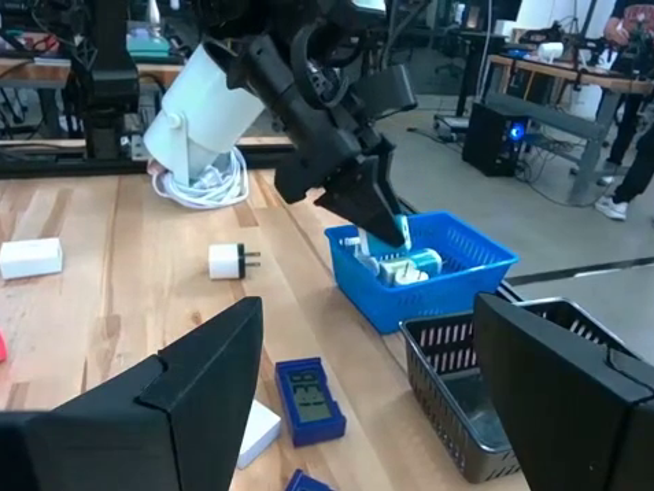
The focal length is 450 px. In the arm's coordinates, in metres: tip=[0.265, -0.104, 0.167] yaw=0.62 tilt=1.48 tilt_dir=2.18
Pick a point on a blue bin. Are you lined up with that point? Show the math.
Blue bin: pixel (484, 272)
Spot straight below the gripper: below the image
Gap right in the image: about 0.127 m
Gap up in the image: about 0.254 m
Image right, in the arm's axes = (cos(yaw), sin(yaw)) = (cos(0.62), sin(0.62)) = (0.814, 0.581)
Image up, in the arm's axes = (-sin(yaw), cos(yaw)) = (-0.581, 0.814)
Move = gap right * image right + gap up * image up = 0.127 * (0.814, 0.581) + 0.254 * (-0.581, 0.814) = (-0.044, 0.281) m
Target = tip + move = (0.265, -0.104) + (-0.044, 0.281) = (0.221, 0.177) m
Length of the move = sqrt((-0.044)^2 + 0.281^2) = 0.284 m
Lined up (within 0.02 m)? 0.284 >= 0.02, so no
